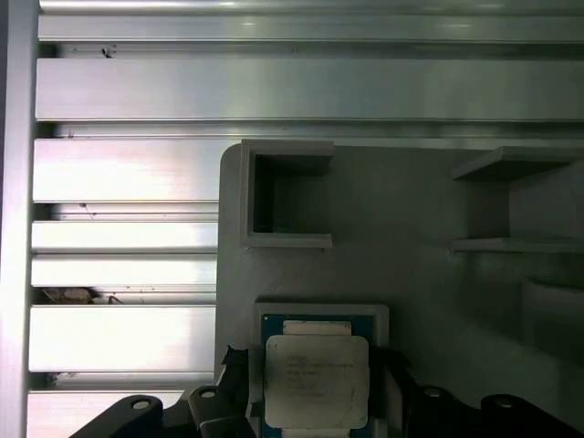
> What's the distance to the point at (148,99) from the camera position (mm)? Number only.
174
> Is the point at (305,28) further away from the camera than the cpu at (316,381)?
yes
> If you stretched a string from the point at (415,77) straight to the cpu at (316,381), how long would it be (mm)? Number only.
148
> What is the distance between the camera and the point at (415,77) (mm)? Number only.
175
